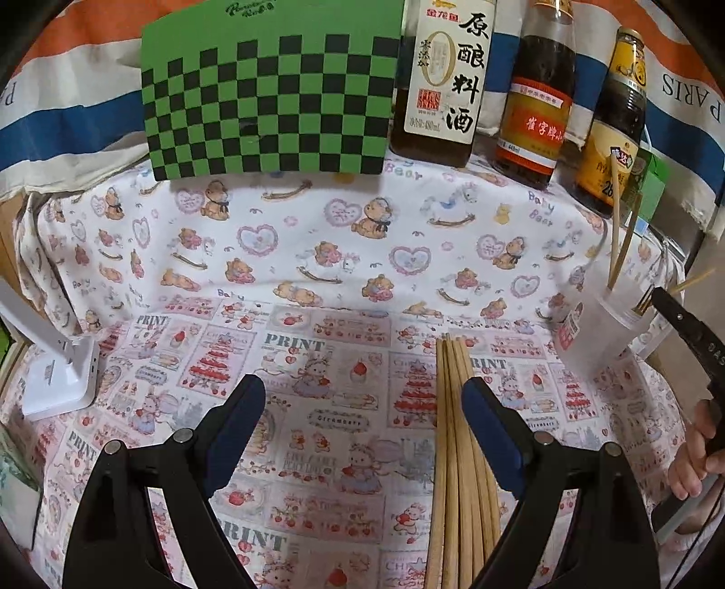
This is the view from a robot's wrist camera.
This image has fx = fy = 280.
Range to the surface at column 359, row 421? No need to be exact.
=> It's 0.19m away.
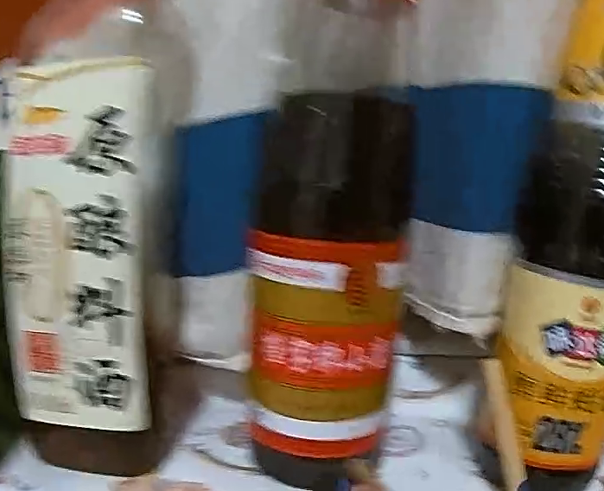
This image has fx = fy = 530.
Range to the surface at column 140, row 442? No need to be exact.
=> It's 0.20m away.
